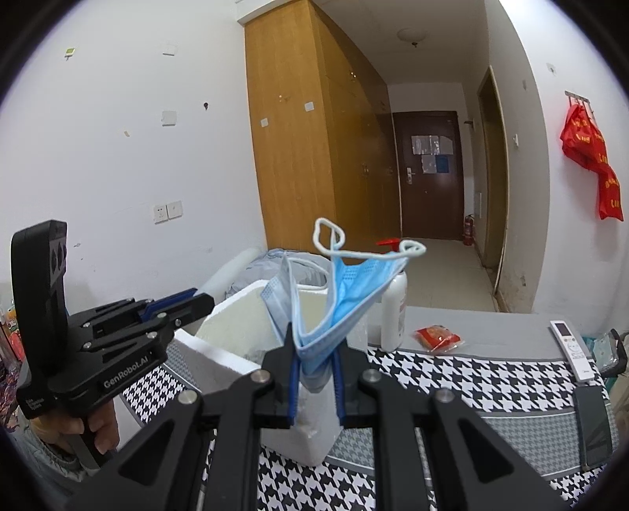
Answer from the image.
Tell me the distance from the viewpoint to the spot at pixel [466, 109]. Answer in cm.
About 245.2 centimeters.

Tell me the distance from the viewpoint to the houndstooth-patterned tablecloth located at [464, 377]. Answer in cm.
About 30.6 centimeters.

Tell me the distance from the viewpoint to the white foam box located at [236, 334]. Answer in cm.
About 31.7 centimeters.

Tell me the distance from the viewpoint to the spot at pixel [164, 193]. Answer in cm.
About 103.9 centimeters.

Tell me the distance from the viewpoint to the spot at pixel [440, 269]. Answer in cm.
About 247.3 centimeters.

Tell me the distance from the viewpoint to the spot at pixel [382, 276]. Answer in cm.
About 11.1 centimeters.

